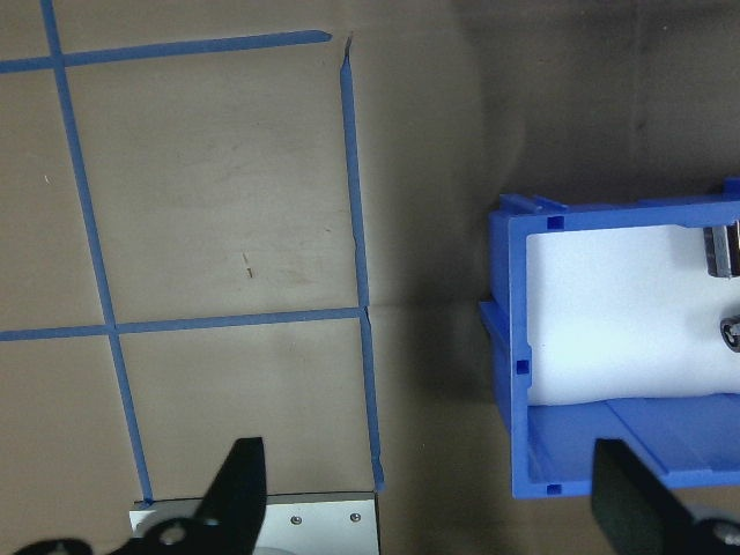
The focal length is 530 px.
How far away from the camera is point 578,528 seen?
1.782 ft

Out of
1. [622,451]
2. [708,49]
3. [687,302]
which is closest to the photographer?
[622,451]

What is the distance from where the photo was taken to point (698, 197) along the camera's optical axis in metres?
0.452

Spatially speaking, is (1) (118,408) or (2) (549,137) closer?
(2) (549,137)

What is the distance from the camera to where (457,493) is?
0.538 m

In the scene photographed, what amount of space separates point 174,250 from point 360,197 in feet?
0.577

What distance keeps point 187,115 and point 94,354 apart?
0.246m

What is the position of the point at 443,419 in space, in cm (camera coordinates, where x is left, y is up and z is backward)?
(-6.6, -13.7, -51.8)

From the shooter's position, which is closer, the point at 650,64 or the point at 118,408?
the point at 650,64

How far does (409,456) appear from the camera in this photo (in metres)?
0.529

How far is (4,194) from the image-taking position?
18.74 inches

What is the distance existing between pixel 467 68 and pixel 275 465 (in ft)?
1.351

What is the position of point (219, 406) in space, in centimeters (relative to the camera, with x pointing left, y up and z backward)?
(15.2, -12.5, -52.2)

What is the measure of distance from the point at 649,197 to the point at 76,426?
0.579m

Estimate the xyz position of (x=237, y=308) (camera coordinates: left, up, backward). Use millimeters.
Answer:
(127, -28, -496)

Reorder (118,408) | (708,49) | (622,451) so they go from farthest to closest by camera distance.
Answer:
(118,408) > (708,49) > (622,451)

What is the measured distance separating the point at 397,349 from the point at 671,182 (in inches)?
10.99

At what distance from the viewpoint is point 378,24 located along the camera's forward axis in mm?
432

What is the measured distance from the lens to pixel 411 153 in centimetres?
45.6

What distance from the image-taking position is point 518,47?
0.433m

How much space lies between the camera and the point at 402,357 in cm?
50.3

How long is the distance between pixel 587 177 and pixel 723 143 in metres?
0.113
